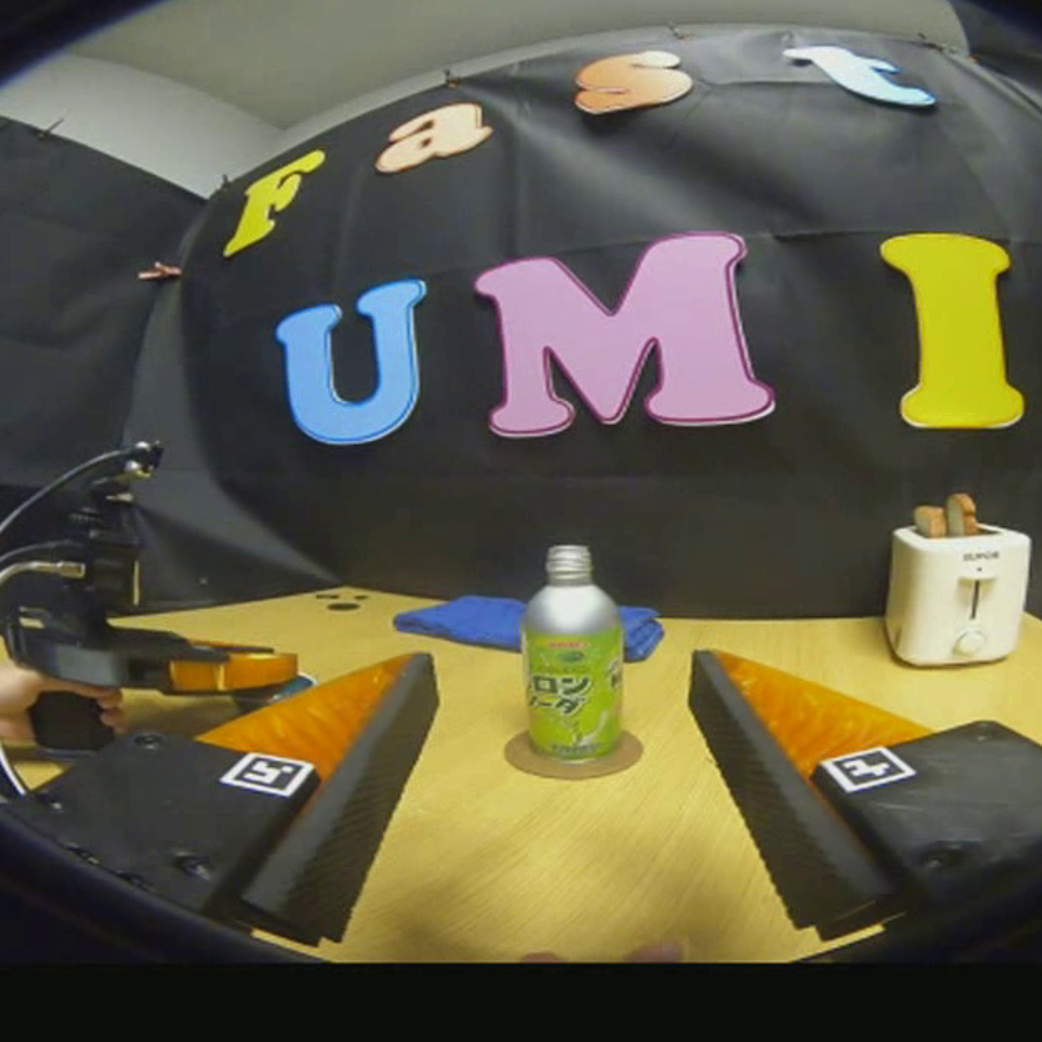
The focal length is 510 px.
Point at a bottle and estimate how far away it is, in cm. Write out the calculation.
Pixel: (566, 623)
Opposite edges: (523, 653), (623, 653)
Span in the image = 623 - 523 = 100 px
Physical span ≈ 6.3 cm
Depth = focal length * physical span / span in the image = 510 * 6.3 / 100 = 32.1 cm
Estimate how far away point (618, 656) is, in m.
0.312
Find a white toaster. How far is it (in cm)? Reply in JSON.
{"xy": [959, 576], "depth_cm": 35.3}
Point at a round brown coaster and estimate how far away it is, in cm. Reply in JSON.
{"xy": [618, 759], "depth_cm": 30.1}
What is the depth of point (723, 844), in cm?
18.8
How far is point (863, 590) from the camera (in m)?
0.546
